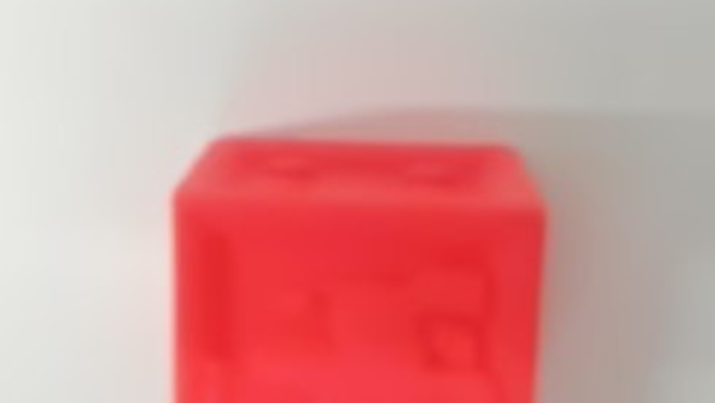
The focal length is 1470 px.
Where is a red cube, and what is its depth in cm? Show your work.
Location: (354, 275)
Edges: (176, 277), (538, 277)
Apparent size = 538 - 176 = 362 px
True size ≈ 5.2 cm
Distance = focal length × true size / apparent size = 1470 × 5.2 / 362 = 21.1 cm
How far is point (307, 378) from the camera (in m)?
0.216
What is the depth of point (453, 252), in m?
0.210
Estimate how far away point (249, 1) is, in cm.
25.0
